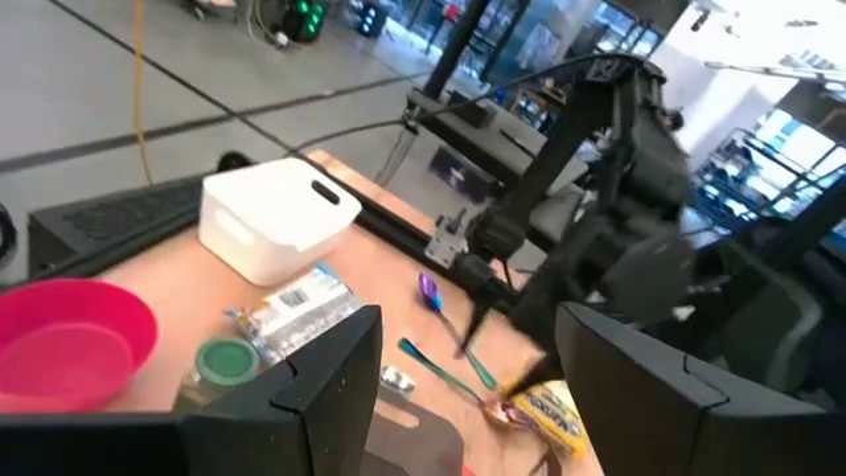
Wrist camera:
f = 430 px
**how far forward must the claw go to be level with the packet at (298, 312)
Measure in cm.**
30.8 centimetres

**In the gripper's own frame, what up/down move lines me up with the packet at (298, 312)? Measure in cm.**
Down 17.2 centimetres

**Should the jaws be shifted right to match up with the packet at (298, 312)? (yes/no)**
No

